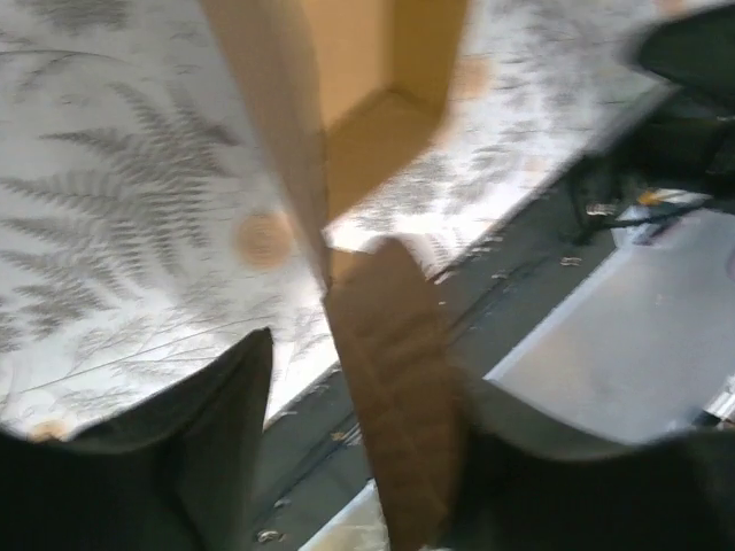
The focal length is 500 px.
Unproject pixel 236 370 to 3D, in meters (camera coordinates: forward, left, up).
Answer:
(0.103, 0.028, -0.020)

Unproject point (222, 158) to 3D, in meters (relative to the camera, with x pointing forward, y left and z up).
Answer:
(0.288, 0.086, 0.069)

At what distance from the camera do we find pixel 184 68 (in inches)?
10.38

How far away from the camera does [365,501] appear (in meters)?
0.431

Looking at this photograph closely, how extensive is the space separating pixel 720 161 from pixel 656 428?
0.407 metres

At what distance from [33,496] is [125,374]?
28.7cm

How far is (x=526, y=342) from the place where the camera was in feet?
1.546

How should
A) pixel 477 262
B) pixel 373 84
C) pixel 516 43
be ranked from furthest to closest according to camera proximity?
pixel 477 262 > pixel 516 43 > pixel 373 84

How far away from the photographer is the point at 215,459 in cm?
8.2

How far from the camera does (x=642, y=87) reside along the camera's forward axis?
0.447 m

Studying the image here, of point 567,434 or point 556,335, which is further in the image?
point 556,335

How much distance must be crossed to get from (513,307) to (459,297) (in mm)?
65

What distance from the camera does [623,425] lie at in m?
0.611

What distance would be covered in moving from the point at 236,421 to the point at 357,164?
0.221 meters

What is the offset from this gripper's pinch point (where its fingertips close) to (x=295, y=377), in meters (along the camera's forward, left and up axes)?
(0.210, 0.045, -0.054)

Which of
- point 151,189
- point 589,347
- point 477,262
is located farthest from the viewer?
point 589,347

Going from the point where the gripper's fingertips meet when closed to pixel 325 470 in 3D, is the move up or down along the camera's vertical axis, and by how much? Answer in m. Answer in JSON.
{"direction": "down", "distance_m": 0.137}

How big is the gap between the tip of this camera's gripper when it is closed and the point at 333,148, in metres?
0.183

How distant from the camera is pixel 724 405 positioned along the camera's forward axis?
28.97 inches

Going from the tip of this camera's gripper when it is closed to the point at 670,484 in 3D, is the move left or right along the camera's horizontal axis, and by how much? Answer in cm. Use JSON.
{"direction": "right", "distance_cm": 2.9}

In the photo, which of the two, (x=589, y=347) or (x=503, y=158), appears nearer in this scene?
(x=503, y=158)

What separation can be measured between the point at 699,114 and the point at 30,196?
0.529m

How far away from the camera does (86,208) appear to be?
0.260 meters

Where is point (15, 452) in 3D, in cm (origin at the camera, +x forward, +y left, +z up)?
(3.8, 2.8, -1.4)

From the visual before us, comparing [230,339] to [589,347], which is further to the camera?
[589,347]

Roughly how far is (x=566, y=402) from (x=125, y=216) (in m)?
0.469

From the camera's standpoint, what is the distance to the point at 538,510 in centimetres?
5.3
